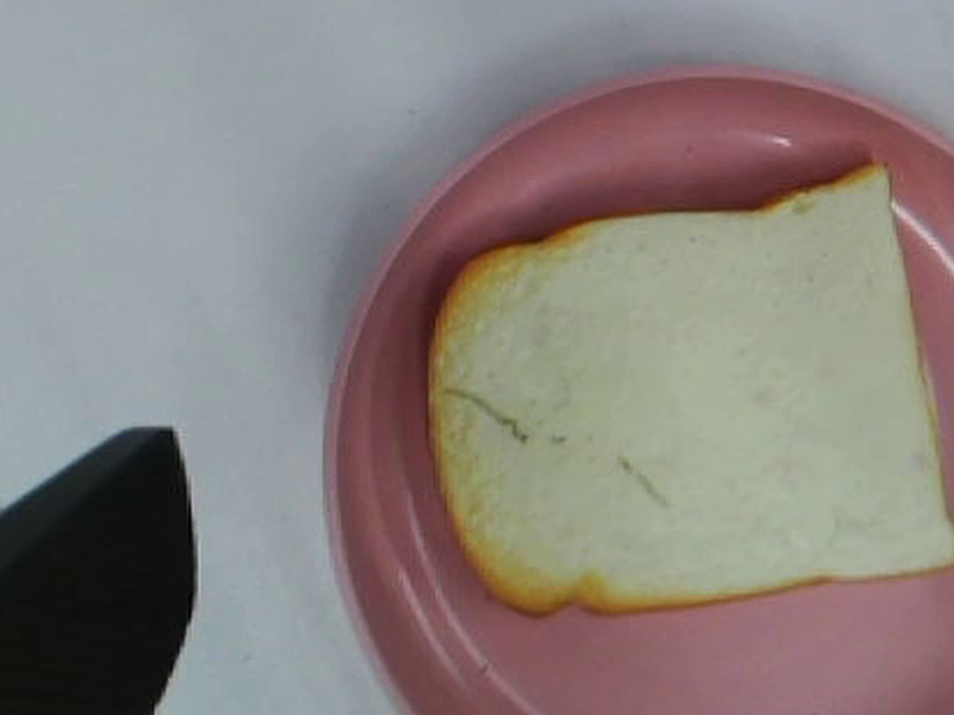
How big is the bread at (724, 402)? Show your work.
True size ≈ 13.0 cm
Endpoints: (435, 459), (919, 364)
Size in pixels = √((919 − 435)² + (459 − 364)²) = 493 px
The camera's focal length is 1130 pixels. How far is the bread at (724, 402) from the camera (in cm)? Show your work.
Depth = focal length × true size ÷ size in pixels = 1130 × 13.0 ÷ 493 = 29.8 cm
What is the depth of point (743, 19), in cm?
34.1
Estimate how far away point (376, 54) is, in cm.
32.4
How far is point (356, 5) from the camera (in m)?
0.325
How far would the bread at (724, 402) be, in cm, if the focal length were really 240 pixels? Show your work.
Depth = focal length × true size ÷ size in pixels = 240 × 13.0 ÷ 493 = 6.3 cm
